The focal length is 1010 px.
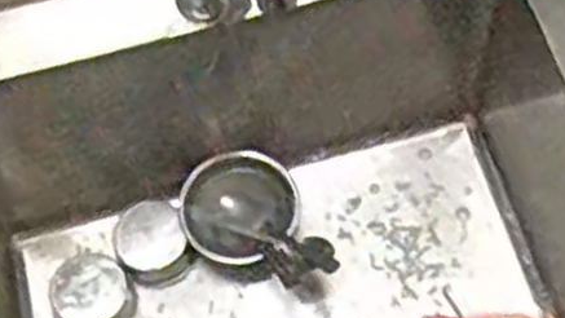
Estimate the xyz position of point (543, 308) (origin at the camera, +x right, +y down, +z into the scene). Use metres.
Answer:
(0.256, 0.146, 0.989)

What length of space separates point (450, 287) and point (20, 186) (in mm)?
449

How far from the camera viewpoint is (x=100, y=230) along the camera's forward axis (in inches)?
41.99

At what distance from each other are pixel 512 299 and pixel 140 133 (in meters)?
0.422

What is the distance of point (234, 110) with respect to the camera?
1.094 meters

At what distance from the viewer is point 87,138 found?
106.0 centimetres

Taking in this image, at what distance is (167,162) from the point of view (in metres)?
1.098

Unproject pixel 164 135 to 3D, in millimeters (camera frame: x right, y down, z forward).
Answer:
(-127, -26, 1087)

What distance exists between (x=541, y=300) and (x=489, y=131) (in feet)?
0.595

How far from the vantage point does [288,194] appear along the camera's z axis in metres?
1.020

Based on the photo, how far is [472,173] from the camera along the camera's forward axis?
106.0cm

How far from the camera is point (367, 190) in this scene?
1.060 meters

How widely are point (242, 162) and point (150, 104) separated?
0.415ft

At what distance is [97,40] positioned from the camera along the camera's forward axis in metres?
0.851

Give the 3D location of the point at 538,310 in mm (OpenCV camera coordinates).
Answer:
(251, 149, 989)

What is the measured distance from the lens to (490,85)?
1014mm

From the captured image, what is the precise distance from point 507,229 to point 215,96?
13.25 inches

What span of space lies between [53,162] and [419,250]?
0.388 m
